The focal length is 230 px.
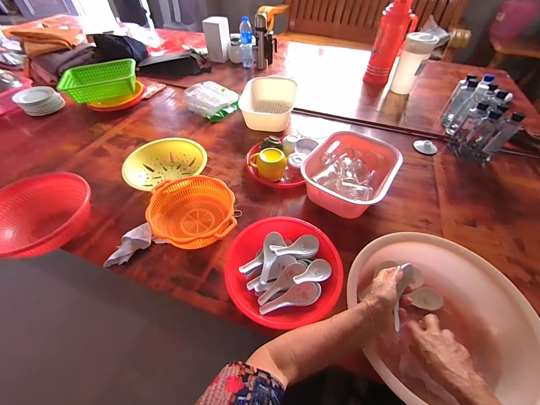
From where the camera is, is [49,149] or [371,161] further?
[49,149]

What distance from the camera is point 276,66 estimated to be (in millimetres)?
1415

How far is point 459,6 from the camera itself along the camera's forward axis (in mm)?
1903

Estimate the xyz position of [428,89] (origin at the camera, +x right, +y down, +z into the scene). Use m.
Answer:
(0.828, -0.591, 1.215)

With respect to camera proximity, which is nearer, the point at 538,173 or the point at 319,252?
the point at 319,252

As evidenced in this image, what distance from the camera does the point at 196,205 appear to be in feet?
2.324

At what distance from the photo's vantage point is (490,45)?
1775mm

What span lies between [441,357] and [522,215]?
2.066 feet

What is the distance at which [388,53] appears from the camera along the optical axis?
1112mm

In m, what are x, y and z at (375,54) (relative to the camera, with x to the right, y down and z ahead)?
(0.518, -0.726, 1.141)

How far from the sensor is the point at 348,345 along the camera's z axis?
37.9cm

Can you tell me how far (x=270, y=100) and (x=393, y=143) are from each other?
0.557m

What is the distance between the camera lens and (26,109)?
1026 millimetres

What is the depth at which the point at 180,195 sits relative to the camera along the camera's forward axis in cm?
73.5

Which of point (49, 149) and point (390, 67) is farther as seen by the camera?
point (390, 67)

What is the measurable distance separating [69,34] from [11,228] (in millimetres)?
1159

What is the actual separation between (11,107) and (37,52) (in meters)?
0.328

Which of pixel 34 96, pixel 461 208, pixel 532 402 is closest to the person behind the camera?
pixel 532 402

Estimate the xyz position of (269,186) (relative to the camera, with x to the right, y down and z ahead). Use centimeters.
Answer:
(-0.2, -5.2, 74.6)

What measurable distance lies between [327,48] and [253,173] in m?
2.242

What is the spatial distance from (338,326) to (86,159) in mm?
984

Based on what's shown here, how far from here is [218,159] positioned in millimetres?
856

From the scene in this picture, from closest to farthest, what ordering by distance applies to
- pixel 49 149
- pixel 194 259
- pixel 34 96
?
pixel 194 259, pixel 49 149, pixel 34 96
